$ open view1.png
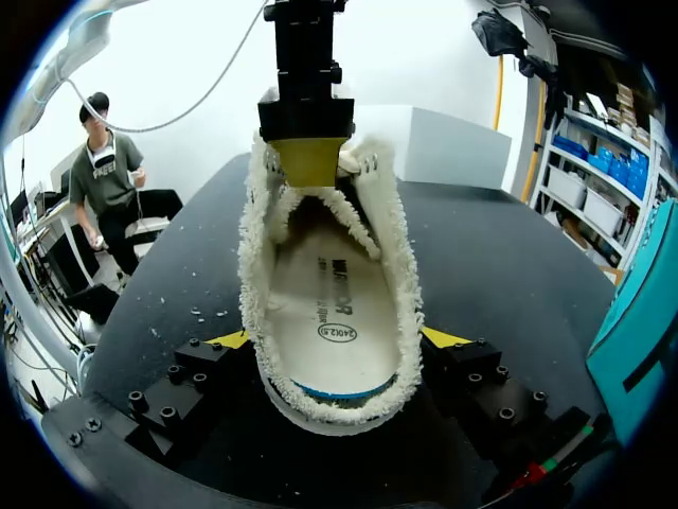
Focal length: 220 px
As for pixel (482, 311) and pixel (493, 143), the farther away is pixel (493, 143).
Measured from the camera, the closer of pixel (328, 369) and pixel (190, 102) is pixel (328, 369).
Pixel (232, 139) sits 129.8 centimetres from the camera.
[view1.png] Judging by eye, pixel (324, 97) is 6.0 centimetres from the camera.
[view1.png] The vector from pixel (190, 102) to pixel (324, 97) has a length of 176.2 centimetres.
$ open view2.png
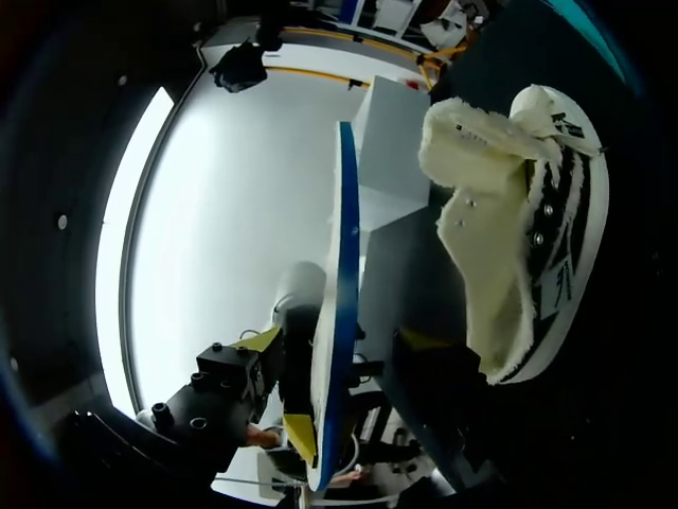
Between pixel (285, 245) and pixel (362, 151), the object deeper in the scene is pixel (285, 245).
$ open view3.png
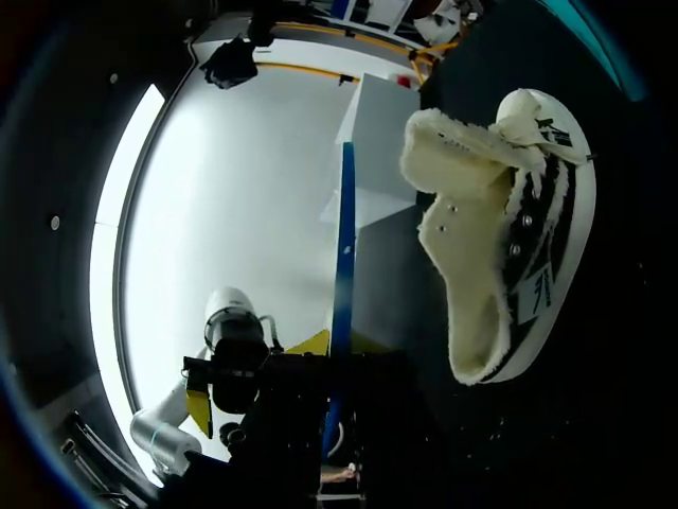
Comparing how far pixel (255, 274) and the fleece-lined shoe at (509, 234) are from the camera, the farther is pixel (255, 274).
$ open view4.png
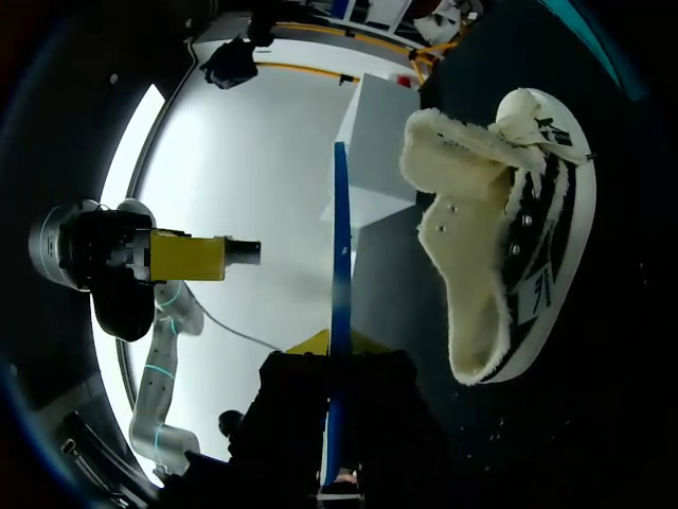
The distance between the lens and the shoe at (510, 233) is 8.8 centimetres.
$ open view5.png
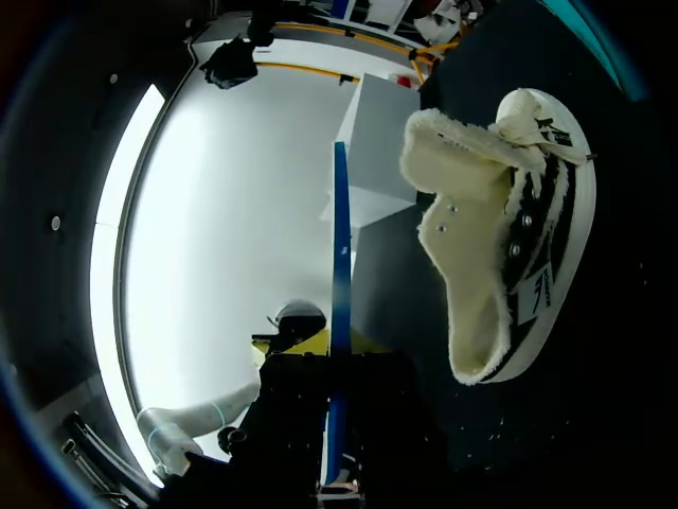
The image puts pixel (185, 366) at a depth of 134.4 centimetres.
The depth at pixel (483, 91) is 20.3 centimetres.
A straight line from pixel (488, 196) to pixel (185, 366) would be 208.3 centimetres long.
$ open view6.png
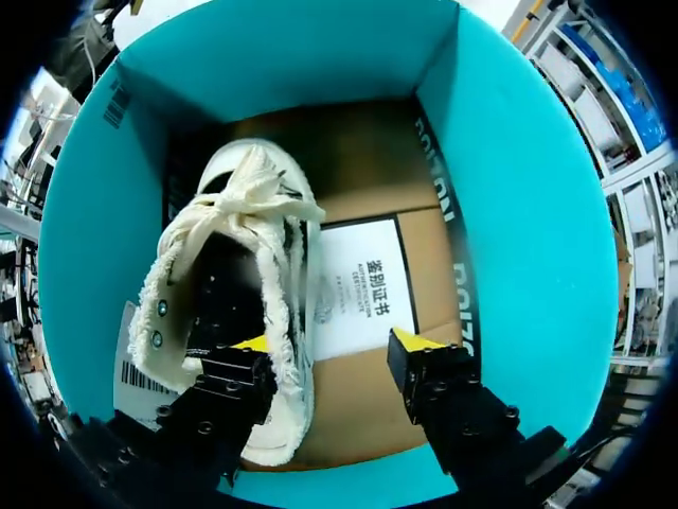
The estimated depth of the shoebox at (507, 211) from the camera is 12.1 centimetres.
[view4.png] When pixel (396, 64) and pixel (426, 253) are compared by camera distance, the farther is pixel (396, 64).
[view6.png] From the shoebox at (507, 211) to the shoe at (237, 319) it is 18.4 centimetres.
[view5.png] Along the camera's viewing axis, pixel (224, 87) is 105.5 centimetres out.
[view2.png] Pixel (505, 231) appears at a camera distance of 13.3 centimetres.
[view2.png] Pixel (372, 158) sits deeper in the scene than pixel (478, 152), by 24.2 centimetres.
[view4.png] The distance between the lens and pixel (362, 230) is 70.7 centimetres.
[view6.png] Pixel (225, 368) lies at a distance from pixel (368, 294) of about 13.6 centimetres.
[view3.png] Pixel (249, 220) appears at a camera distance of 149.0 centimetres.
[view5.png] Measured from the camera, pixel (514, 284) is 9.5 centimetres away.
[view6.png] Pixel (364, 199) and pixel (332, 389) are 17.3 centimetres apart.
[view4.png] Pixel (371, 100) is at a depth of 37.7 centimetres.
